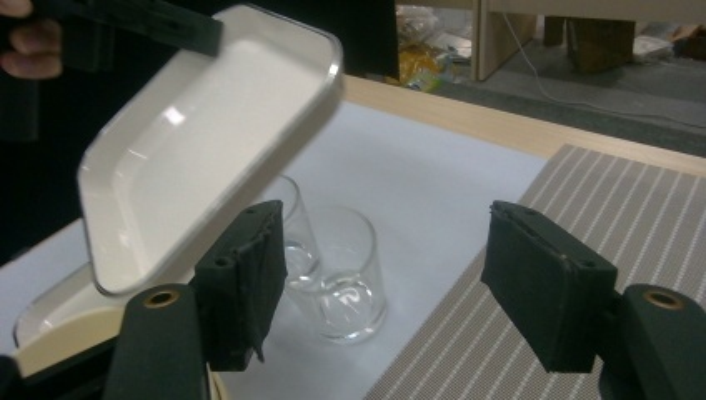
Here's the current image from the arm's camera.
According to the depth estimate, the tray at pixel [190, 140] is 25 centimetres from the camera.
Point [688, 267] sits 26 centimetres from the camera.
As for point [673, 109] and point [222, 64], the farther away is point [673, 109].
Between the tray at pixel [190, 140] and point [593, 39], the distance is 193 centimetres.
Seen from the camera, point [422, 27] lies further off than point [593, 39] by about 61 centimetres.
